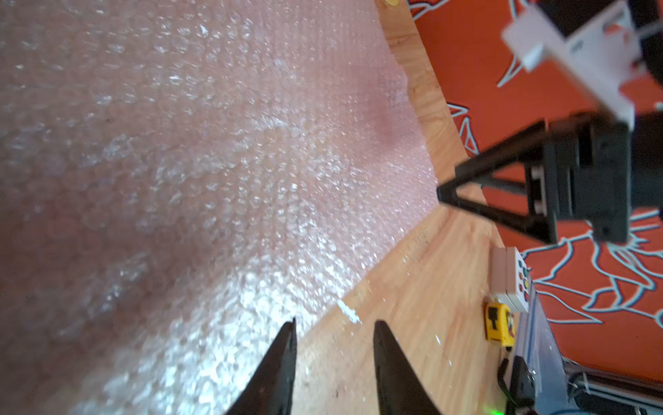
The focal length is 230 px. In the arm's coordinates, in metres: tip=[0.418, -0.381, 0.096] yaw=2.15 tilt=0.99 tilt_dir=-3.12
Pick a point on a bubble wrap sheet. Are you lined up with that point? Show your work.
Bubble wrap sheet: pixel (217, 176)
Where the gripper would land if it went straight down: (263, 316)
Error right in the picture ≈ -0.040 m
Error up in the picture ≈ 0.078 m
Picture right, in the arm's axes = (cos(yaw), sin(yaw)) = (cos(2.15), sin(2.15)) = (-0.547, 0.837)
Picture up, in the arm's axes = (-sin(yaw), cos(yaw)) = (-0.837, -0.547)
Move = error right × picture right + error up × picture up = -0.040 × (-0.547, 0.837) + 0.078 × (-0.837, -0.547) = (-0.043, -0.076) m
Goal = tip + move = (0.418, -0.381) + (-0.043, -0.076) = (0.375, -0.457) m
Distance to move = √((-0.043)² + (-0.076)²) = 0.087 m
Lined up (within 0.02 m)? 0.087 ≥ 0.02, so no
